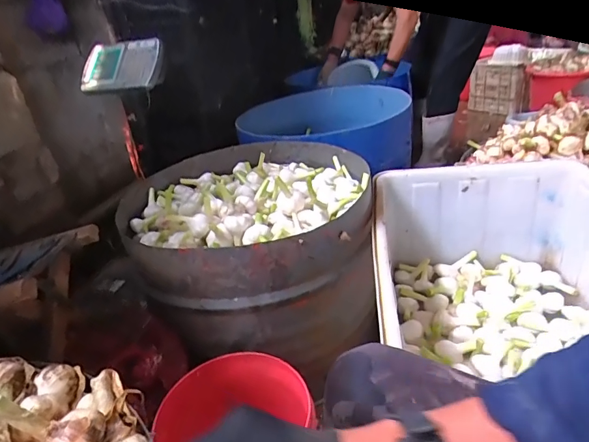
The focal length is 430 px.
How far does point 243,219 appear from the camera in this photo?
0.832 m

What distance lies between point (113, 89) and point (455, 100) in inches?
57.13

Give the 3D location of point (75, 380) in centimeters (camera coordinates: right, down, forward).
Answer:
(-25.0, 18.2, 48.7)

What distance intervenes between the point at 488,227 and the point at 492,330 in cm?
30.4

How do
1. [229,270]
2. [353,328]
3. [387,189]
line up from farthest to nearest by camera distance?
1. [387,189]
2. [353,328]
3. [229,270]

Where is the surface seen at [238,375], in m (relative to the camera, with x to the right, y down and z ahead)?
(-0.102, 0.281, 0.773)

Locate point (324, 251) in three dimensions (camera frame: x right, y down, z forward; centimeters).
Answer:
(5.7, 5.8, 82.2)

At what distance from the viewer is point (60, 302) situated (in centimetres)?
72.2

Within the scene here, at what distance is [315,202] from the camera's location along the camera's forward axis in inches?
36.03

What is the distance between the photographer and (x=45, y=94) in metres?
1.490

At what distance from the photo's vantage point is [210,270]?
2.506 feet

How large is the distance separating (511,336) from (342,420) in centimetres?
64.2

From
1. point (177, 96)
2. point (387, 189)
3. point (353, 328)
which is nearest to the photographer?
point (353, 328)

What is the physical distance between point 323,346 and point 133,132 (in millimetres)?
838

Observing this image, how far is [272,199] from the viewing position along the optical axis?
1.026 meters

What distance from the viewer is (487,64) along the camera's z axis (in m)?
1.940

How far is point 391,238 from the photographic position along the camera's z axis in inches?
46.80

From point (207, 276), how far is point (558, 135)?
3.332 ft

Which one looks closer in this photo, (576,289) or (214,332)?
(214,332)

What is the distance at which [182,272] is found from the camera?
78.6 centimetres

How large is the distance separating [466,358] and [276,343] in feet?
1.314

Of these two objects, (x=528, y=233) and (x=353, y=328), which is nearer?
(x=353, y=328)

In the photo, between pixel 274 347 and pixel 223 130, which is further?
pixel 223 130
